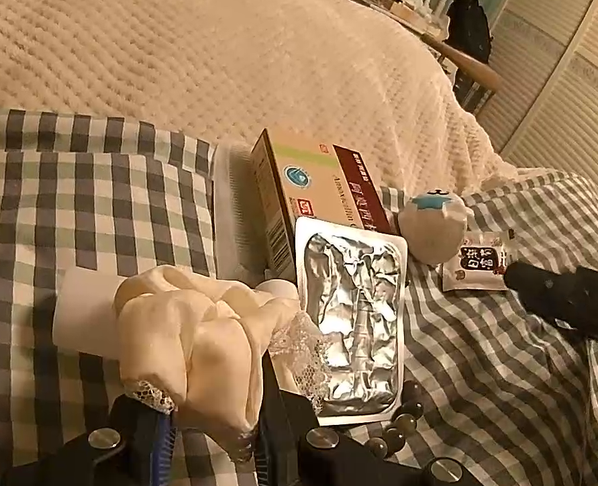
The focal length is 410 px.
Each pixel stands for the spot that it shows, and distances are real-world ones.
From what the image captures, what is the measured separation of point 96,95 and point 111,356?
6.20 inches

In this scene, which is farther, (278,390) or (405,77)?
(405,77)

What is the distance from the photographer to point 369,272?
0.198 metres

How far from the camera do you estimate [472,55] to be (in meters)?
2.126

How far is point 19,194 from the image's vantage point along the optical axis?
0.520 feet

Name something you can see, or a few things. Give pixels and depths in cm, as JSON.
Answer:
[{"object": "soft cream cloth", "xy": [199, 333], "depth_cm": 9.3}]

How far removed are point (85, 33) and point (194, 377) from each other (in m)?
0.245

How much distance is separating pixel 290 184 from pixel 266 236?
0.100ft

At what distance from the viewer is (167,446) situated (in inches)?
2.98

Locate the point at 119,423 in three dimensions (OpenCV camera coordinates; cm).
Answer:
(-3.7, 3.9, 7.6)

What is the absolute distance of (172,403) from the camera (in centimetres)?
8.4

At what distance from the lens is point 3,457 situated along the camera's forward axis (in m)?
0.095

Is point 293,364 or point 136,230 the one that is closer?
point 293,364

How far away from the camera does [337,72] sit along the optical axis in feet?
1.209

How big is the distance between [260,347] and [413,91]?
43.1 cm

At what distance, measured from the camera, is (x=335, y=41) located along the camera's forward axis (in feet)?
1.306

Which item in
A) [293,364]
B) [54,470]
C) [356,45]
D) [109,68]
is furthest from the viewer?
[356,45]

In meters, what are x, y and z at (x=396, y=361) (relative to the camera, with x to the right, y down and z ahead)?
(0.050, 0.057, 0.194)
